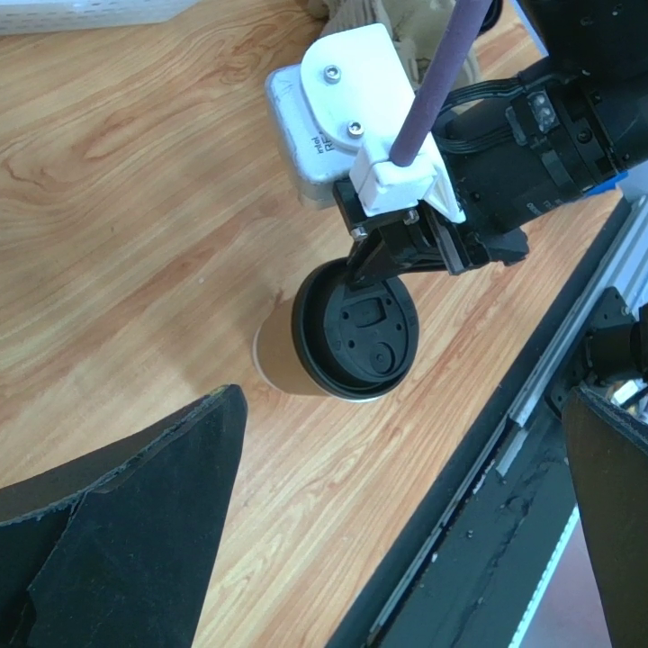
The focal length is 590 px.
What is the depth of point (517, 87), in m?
0.227
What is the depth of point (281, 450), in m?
0.424
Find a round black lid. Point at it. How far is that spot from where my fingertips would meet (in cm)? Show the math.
Where the fingertips would meet: pixel (404, 404), depth ≈ 14.9 cm
Round black lid: pixel (356, 322), depth ≈ 35.0 cm
Forward = object depth - fingertip depth = 35.0 - 14.9 = 20.1 cm
Right of the fingertips ≈ -2.9 cm
Down from the fingertips ≈ -2.3 cm
Distance = sqrt(forward^2 + right^2 + down^2) = sqrt(20.1^2 + (-2.9)^2 + (-2.3)^2) = 20.4 cm
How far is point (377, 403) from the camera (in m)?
0.484
